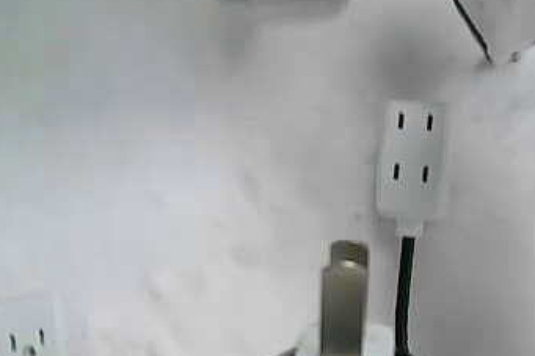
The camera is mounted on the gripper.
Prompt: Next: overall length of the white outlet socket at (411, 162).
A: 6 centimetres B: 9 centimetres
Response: A

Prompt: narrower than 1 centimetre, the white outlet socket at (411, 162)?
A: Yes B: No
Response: B

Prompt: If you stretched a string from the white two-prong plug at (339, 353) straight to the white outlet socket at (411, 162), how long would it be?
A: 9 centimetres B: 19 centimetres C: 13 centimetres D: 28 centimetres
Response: B

